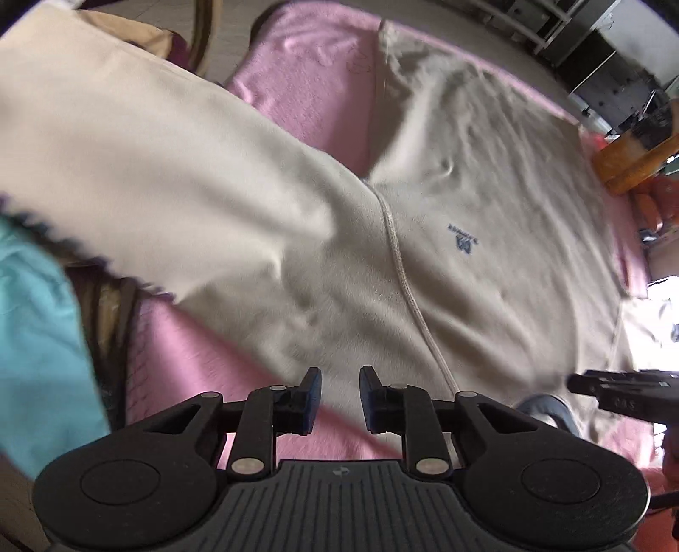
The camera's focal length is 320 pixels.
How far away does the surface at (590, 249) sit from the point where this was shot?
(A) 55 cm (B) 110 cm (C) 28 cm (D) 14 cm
C
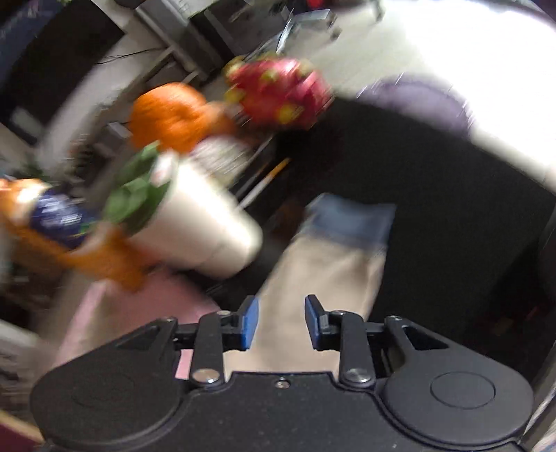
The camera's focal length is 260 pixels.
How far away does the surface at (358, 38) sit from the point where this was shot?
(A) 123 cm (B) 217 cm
A
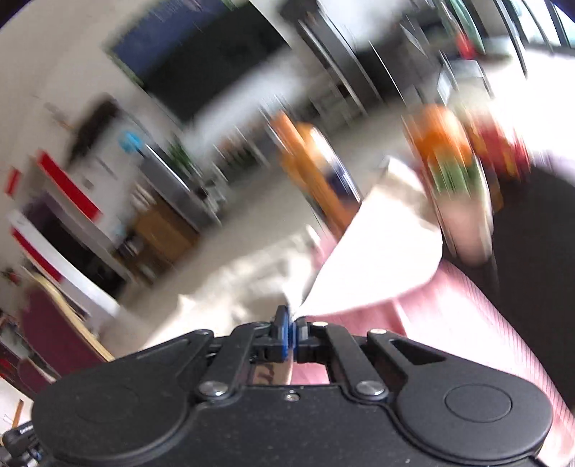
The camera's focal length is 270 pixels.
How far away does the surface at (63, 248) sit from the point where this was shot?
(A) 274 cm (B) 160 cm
A
